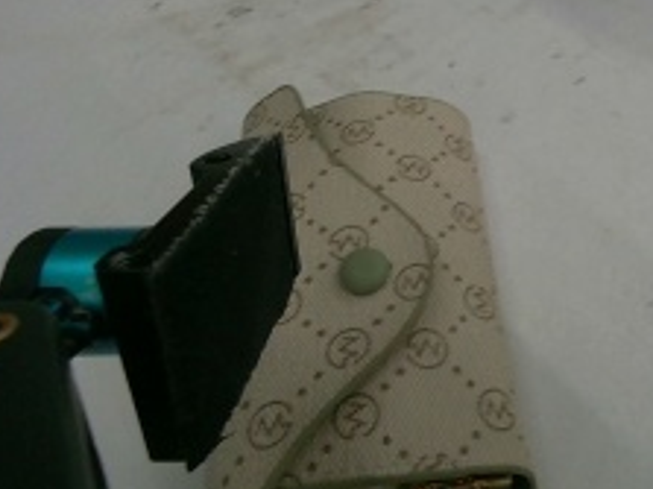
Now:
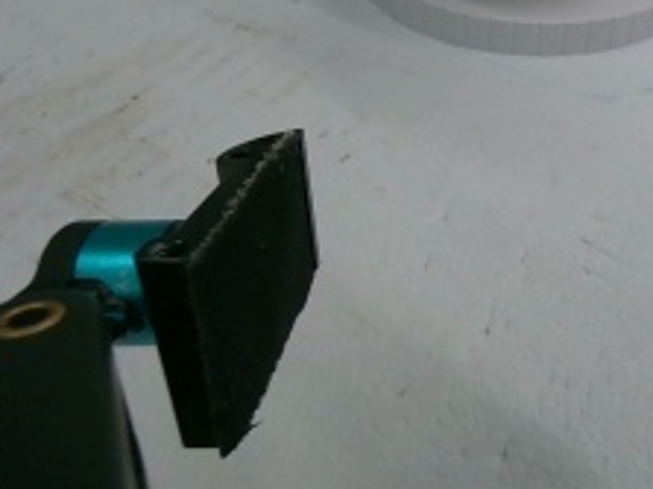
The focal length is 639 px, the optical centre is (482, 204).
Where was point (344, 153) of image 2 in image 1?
[578, 76]
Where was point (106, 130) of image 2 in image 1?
[354, 23]
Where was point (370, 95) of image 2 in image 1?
[599, 25]
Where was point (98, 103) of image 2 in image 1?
out of view
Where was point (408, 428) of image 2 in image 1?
out of view
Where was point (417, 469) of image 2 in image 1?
out of view
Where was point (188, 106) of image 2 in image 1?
[427, 12]
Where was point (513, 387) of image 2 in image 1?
out of view
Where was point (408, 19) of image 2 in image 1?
out of view
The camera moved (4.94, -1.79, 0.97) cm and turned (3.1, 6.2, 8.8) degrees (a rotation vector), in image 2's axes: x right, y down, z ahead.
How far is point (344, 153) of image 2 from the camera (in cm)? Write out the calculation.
Same point in image 1: (578, 76)
Lens distortion: small
With the camera's turn undone = (578, 76) rotated by (-3.1, -6.2, -8.8) degrees = (490, 105)
Shift in x = 490 - 344 = 146 px
Pixels from centre = 490 - 482 = 8 px
Depth = (focal length · move right - pixels from centre · move ahead) / shift = (639 · 4.94 - 8 · 0.97) / 146 = (3156.66 - 7.76) / 146 = 3148.9 / 146 = 21.6 cm
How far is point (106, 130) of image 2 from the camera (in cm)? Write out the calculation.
Same point in image 1: (354, 23)
Lens distortion: small
With the camera's turn undone = (354, 23) rotated by (-3.1, -6.2, -8.8) degrees = (258, 82)
Shift in x = 258 - 106 = 152 px
Pixels from centre = 258 - 482 = -224 px
Depth = (focal length · move right - pixels from centre · move ahead) / shift = (639 · 4.94 - (-224) · 0.97) / 152 = (3156.66 - (-217.28)) / 152 = 3373.94 / 152 = 22.2 cm
